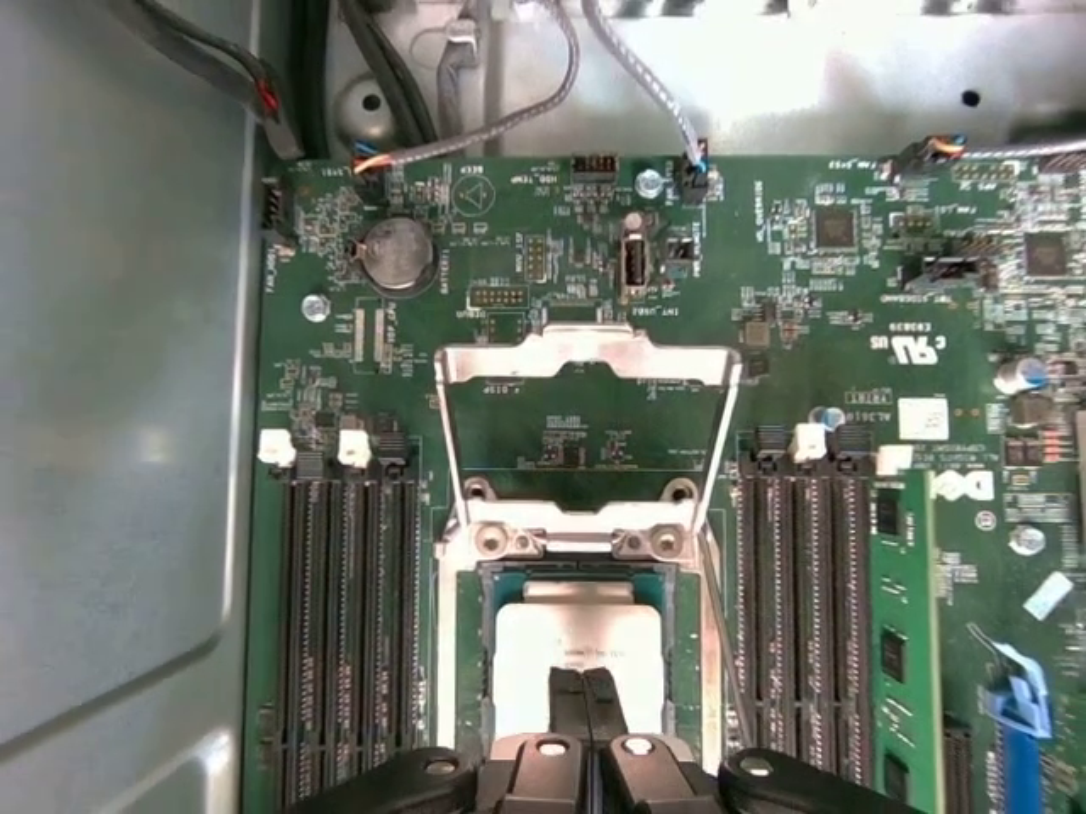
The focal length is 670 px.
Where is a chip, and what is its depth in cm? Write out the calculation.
Location: (1046, 250)
Edge pixels: (1046, 233), (1046, 277)
Size in pixels = 277 - 233 = 44 px
Real size ~ 1.2 cm
Distance = focal length * real size / size in pixels = 670 * 1.2 / 44 = 18.3 cm
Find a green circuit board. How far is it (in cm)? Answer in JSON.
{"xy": [876, 297], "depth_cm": 18.6}
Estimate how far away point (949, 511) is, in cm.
18.0
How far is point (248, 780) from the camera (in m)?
0.180
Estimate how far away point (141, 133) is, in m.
0.142
